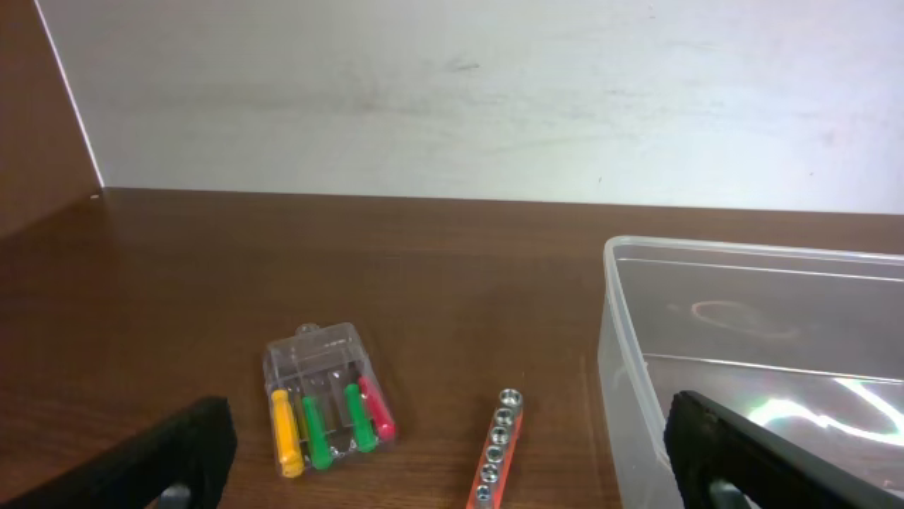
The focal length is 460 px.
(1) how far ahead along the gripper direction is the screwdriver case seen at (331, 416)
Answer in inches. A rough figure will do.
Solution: 6 inches
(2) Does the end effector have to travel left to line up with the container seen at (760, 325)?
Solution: no
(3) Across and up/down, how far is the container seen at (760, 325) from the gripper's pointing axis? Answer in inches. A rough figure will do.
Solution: right by 9 inches; down by 5 inches
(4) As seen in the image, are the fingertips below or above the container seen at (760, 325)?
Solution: below
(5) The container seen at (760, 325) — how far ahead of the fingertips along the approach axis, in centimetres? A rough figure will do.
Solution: 20 centimetres
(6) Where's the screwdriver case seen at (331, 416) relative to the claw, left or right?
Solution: left
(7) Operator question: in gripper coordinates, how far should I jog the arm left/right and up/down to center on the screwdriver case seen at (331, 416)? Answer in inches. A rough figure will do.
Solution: left by 3 inches; down by 6 inches
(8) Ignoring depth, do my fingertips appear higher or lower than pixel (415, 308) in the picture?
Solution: lower
